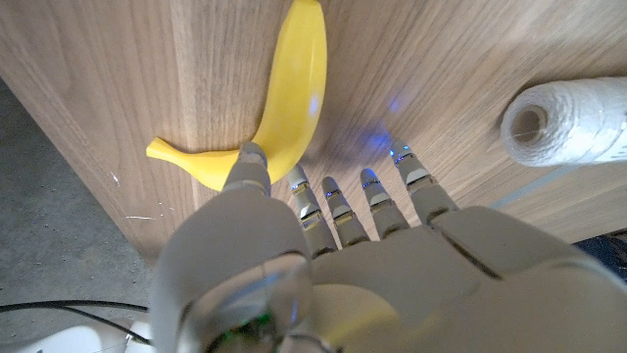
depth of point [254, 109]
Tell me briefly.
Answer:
Maybe 0.161 m.
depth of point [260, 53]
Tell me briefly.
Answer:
Maybe 0.130 m.
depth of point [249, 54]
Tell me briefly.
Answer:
Maybe 0.131 m.
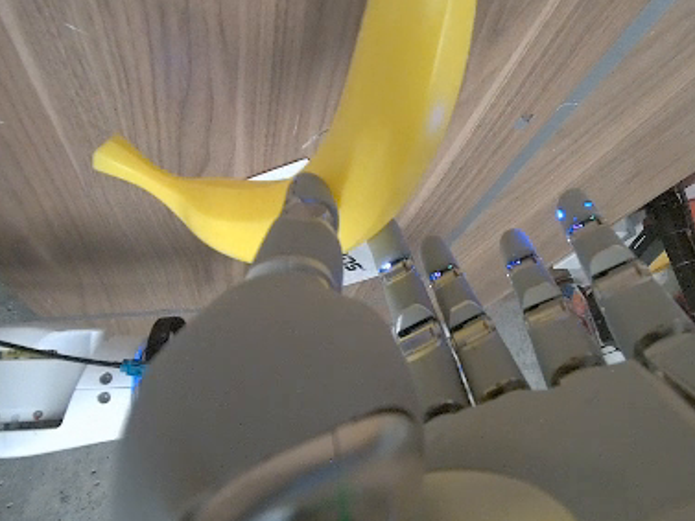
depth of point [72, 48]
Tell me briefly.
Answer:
Maybe 0.257 m.
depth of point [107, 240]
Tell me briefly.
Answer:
Maybe 0.435 m.
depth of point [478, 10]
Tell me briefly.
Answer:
Maybe 0.245 m.
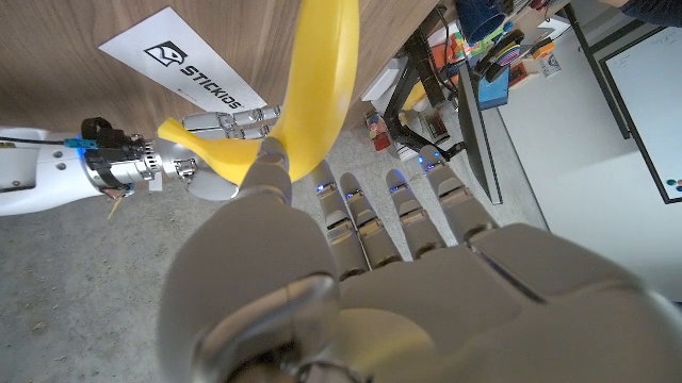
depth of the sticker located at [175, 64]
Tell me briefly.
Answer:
Maybe 0.363 m.
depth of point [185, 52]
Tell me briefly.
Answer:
Maybe 0.352 m.
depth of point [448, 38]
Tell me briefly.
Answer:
Maybe 0.634 m.
